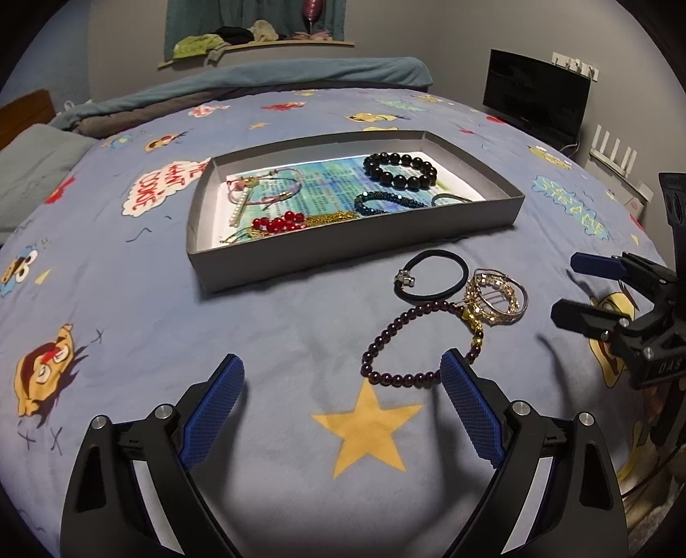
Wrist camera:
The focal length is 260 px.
<question>distance from camera to the rolled blanket near <257, 82>? (in cm) Leave out the unit.</question>
<answer>80.2</answer>
<question>How much further away from here is the surface at <346, 270> than the surface at <461, 473>? (in cm) Leave out the unit.</question>
<answer>8.6</answer>
<question>Can you estimate how far the blue cartoon-print sheet near <129, 344> is from the rolled blanket near <257, 82>? (in cm) Leave out the unit.</question>
<answer>110.8</answer>
<question>How much greater is the camera distance to the surface at <436, 123> than to the surface at <174, 352>? (in cm) Leave out the unit.</question>
<answer>37.2</answer>
